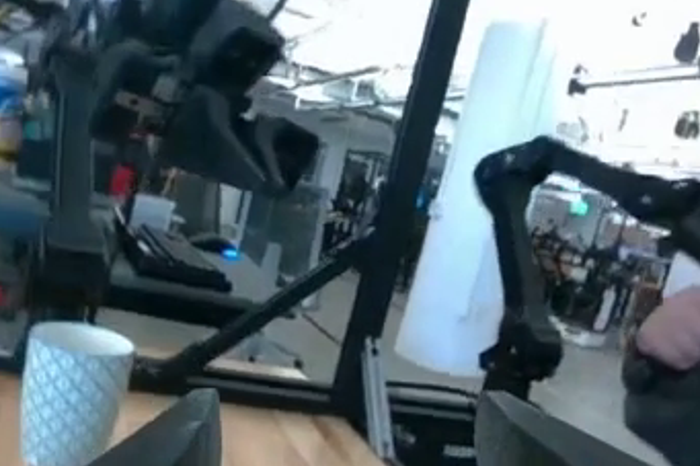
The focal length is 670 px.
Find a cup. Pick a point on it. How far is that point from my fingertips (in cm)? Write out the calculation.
Where the fingertips would meet: pixel (352, 419), depth ≈ 11.0 cm
Cup: pixel (76, 352), depth ≈ 48.8 cm
Forward = object depth − fingertip depth = 48.8 − 11.0 = 37.8 cm
Right of the fingertips ≈ -16.7 cm
Down from the fingertips ≈ 1.7 cm
Straight-line distance = √(forward² + right² + down²) = √(37.8² + (-16.7)² + 1.7²) = 41.4 cm
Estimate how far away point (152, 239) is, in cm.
115.8
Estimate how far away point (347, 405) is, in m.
0.78
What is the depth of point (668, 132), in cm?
440.2
